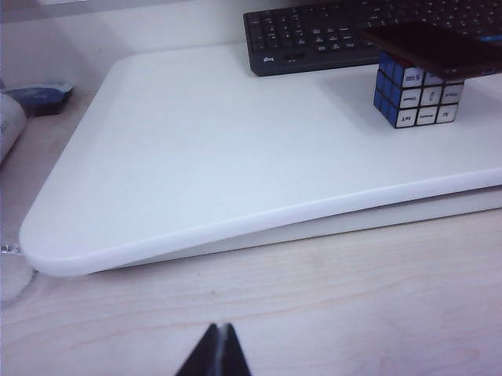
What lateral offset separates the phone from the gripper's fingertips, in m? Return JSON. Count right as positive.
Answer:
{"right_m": 0.158}
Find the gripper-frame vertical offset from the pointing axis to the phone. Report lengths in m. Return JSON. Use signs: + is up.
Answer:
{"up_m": 0.035}
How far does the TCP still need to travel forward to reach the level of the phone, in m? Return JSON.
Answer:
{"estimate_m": 0.238}
